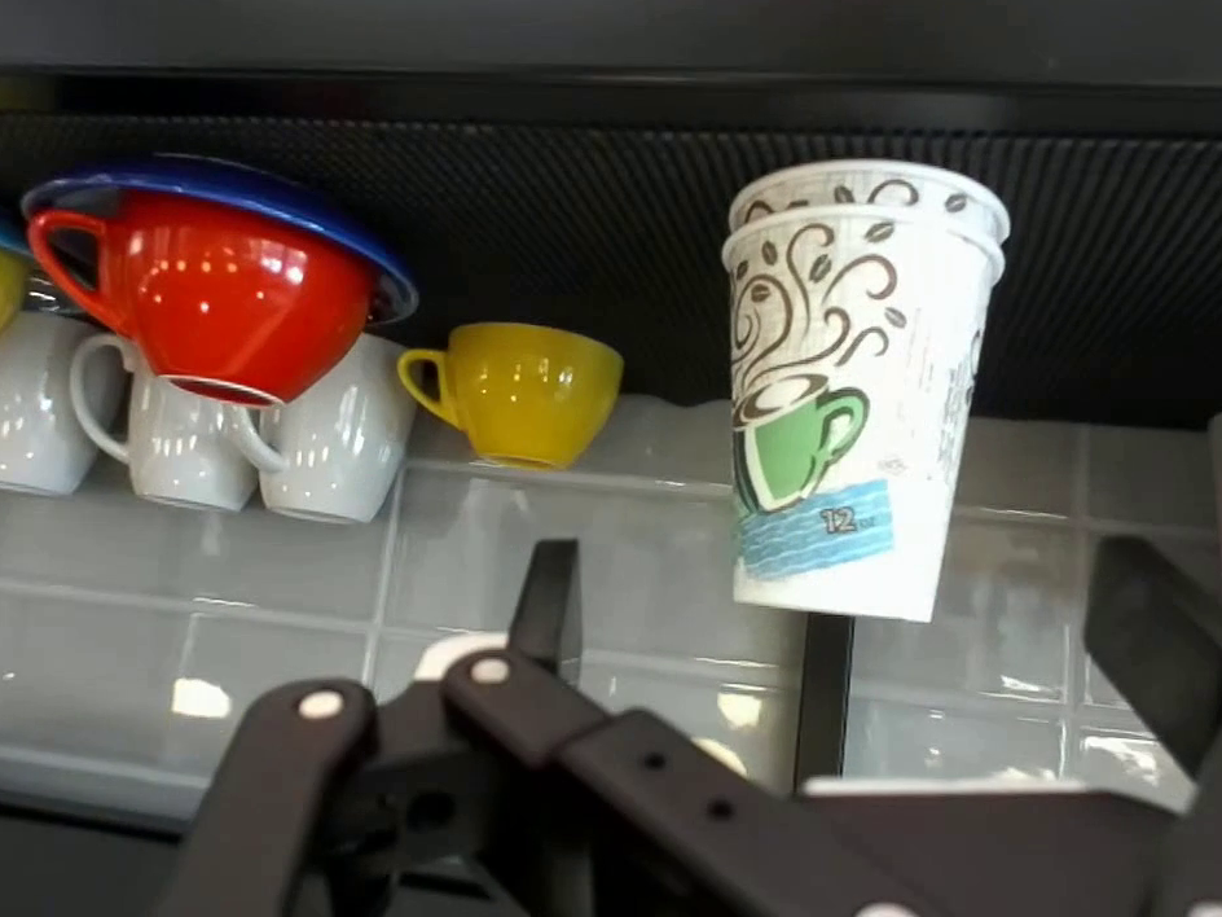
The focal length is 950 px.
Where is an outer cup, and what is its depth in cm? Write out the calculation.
Pixel: (858, 280)
Opposite edges: (831, 610), (868, 208)
Apparent size = √((868 - 831)² + (610 - 208)²) = 404 px
Actual size ≈ 11.4 cm
Depth = focal length × actual size / apparent size = 950 × 11.4 / 404 = 26.8 cm
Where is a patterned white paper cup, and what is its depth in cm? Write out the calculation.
Pixel: (888, 183)
Opposite edges: (739, 192), (1003, 204)
Apparent size = √((1003 - 739)² + (204 - 192)²) = 264 px
Actual size ≈ 7.7 cm
Depth = focal length × actual size / apparent size = 950 × 7.7 / 264 = 27.7 cm
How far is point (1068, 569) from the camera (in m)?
0.519
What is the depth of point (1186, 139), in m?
0.237
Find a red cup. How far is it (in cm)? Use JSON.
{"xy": [232, 290], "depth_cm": 32.2}
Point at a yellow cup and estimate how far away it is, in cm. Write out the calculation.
Pixel: (526, 374)
Opposite edges: (397, 370), (609, 412)
Apparent size = √((609 - 397)² + (412 - 370)²) = 216 px
Actual size ≈ 11.3 cm
Depth = focal length × actual size / apparent size = 950 × 11.3 / 216 = 49.7 cm
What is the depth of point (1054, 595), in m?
0.518
